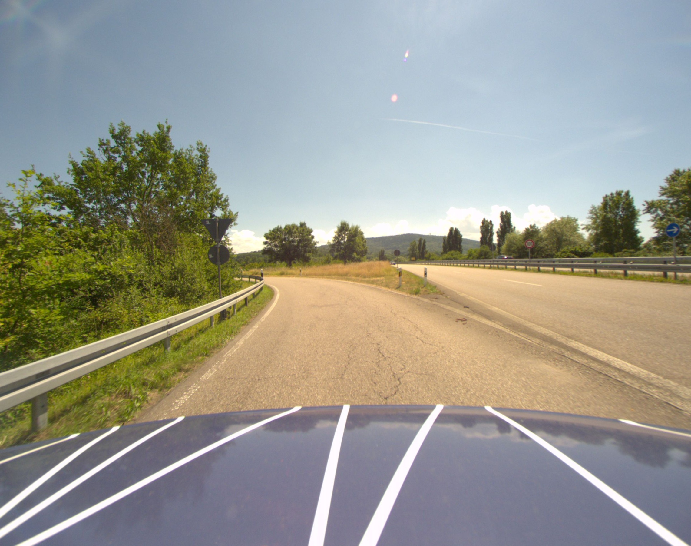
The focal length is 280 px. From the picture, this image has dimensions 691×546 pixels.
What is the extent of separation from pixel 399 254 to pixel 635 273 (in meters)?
20.1

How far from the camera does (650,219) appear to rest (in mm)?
37768

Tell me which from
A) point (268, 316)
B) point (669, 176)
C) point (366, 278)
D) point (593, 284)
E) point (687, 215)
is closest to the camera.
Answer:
point (268, 316)

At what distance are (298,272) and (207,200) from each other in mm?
22840

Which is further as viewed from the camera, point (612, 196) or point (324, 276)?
point (612, 196)

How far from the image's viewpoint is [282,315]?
30.0 feet

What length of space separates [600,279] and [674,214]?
104 feet

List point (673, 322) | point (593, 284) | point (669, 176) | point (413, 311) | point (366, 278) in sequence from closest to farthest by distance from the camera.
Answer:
point (673, 322)
point (413, 311)
point (593, 284)
point (366, 278)
point (669, 176)

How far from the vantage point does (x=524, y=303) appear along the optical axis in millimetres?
8731

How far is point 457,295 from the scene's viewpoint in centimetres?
1129

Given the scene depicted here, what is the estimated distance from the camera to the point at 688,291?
9.39m

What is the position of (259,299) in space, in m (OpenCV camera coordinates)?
(-4.18, 1.25, 13.30)

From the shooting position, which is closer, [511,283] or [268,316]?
[268,316]

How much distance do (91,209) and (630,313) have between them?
72.1 feet

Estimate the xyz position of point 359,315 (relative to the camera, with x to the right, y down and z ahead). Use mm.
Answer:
(429, 1288, 8520)

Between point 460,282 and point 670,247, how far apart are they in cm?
3225

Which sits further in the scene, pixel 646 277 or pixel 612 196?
pixel 612 196

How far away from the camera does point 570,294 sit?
9916mm

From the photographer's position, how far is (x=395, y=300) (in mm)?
10888

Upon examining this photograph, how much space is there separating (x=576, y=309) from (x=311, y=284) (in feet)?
53.8

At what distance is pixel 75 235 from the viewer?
9.62m

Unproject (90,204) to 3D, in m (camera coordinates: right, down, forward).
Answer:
(-14.52, -3.87, 15.62)

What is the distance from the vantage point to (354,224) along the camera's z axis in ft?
152
